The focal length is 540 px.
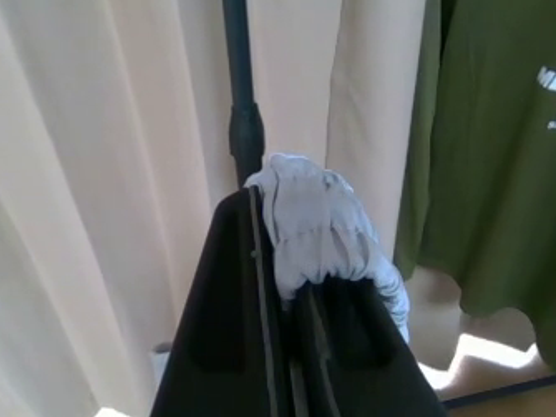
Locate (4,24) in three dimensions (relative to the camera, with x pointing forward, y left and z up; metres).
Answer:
(0.525, 0.271, 0.182)

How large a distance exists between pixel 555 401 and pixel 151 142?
99.1 cm

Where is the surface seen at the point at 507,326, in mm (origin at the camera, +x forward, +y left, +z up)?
(1065, -423, -221)

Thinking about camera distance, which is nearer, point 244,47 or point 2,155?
point 244,47

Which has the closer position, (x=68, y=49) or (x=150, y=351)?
(x=68, y=49)

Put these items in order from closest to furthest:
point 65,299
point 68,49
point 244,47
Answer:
point 244,47 < point 68,49 < point 65,299

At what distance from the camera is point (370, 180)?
74.6cm

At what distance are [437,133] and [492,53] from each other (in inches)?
5.17

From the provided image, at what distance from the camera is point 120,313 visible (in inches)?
33.65

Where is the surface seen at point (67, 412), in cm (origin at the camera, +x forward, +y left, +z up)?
(106.3, 42.9, -41.3)

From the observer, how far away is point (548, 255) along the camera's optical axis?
2.375ft

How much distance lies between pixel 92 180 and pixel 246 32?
347mm

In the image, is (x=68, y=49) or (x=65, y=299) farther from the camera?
(x=65, y=299)

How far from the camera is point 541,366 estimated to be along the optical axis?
1.202 metres

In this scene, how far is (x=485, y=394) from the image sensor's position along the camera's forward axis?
118.4cm

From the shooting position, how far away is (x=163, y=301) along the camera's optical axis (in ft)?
3.084

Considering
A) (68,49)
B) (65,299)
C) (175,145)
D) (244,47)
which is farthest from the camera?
(65,299)

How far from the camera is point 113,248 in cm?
78.5

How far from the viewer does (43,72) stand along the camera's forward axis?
1.911 ft

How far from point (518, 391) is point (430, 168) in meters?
0.673

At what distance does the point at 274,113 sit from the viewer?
0.762m

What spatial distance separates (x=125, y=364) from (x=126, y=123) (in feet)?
1.517

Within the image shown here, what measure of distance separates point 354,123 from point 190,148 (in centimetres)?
21.0
